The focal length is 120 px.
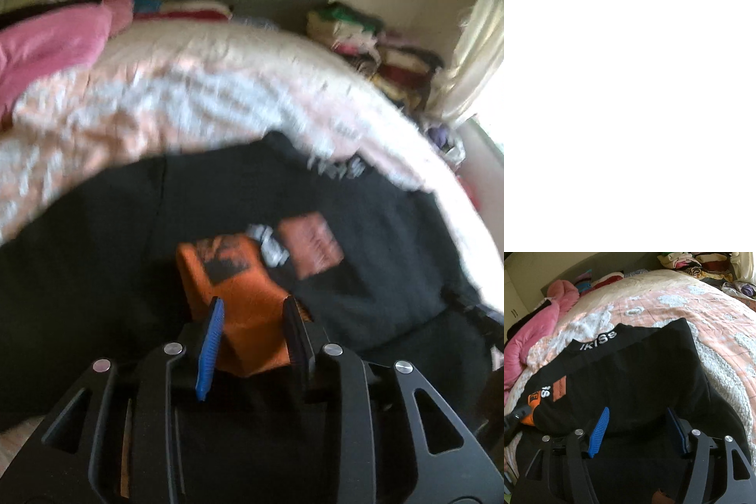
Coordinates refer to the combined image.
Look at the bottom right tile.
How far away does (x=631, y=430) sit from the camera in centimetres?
12.4

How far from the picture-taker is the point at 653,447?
0.347 ft

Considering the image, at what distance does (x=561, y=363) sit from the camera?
255mm

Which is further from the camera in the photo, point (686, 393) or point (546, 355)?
point (546, 355)

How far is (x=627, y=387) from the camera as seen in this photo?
160 mm

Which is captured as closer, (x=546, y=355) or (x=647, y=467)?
(x=647, y=467)

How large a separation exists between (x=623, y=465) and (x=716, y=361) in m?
0.181

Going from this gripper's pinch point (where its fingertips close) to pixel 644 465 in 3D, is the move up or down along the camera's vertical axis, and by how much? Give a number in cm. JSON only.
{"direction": "down", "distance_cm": 5.0}

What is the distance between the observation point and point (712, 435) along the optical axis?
0.287ft

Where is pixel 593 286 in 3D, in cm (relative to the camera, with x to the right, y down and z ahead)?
(-50.7, -122.3, 119.8)

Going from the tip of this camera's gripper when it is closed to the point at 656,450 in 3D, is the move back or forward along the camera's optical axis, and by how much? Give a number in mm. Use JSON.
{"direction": "back", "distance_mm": 26}

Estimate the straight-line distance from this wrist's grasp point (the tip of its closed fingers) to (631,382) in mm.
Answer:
47

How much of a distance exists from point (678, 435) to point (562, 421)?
0.156 m

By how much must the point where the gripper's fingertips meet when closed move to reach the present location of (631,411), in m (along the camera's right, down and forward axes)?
(-0.007, 0.002, 0.009)

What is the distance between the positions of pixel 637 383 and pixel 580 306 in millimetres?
886

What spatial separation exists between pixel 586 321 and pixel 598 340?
0.236 m

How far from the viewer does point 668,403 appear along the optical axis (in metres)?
0.124

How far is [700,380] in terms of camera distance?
4.60 inches

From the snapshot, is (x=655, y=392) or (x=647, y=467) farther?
(x=655, y=392)

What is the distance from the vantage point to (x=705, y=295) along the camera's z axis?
0.289 m

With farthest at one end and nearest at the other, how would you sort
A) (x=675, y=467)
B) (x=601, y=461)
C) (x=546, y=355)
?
(x=546, y=355) > (x=601, y=461) > (x=675, y=467)

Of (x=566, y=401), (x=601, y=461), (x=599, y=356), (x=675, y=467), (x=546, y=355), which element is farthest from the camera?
(x=546, y=355)

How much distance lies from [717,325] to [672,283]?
522mm

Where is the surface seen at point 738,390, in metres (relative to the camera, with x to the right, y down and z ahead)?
(0.134, 0.015, 0.100)

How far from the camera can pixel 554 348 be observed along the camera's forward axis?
36.7 centimetres

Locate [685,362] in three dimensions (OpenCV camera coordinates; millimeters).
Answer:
(69, -20, 136)

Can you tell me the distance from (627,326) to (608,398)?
16.3 cm
